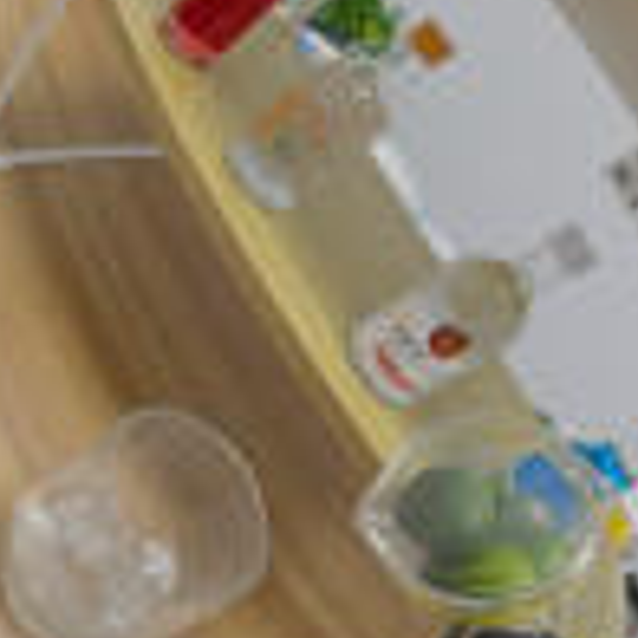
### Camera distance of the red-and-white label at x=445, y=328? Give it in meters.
approximately 0.197 m

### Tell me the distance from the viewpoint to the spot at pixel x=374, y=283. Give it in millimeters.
approximately 279 mm

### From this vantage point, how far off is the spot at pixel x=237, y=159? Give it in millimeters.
approximately 223 mm

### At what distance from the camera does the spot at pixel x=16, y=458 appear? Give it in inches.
approximately 9.9 in

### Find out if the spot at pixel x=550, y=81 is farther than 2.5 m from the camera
no

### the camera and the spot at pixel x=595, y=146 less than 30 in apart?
no

